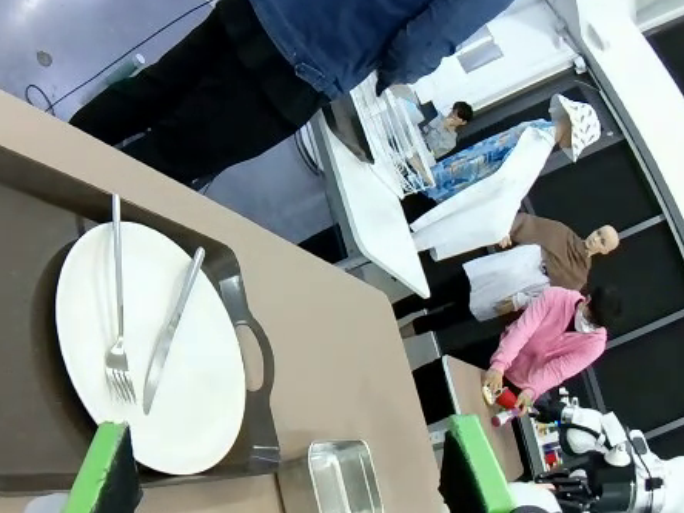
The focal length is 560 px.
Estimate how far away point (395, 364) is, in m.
1.18
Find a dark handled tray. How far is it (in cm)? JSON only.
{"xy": [25, 427], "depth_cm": 38.4}
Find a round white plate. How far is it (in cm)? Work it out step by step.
Position in the image: (188, 430)
Endpoints: (94, 229), (206, 468)
Apparent span = sqrt((206 - 94)^2 + (468 - 229)^2) = 264 px
Real span: about 24.9 cm
Depth = focal length * real span / apparent span = 560 * 24.9 / 264 = 52.8 cm
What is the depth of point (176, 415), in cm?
52.1
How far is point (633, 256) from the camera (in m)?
3.64
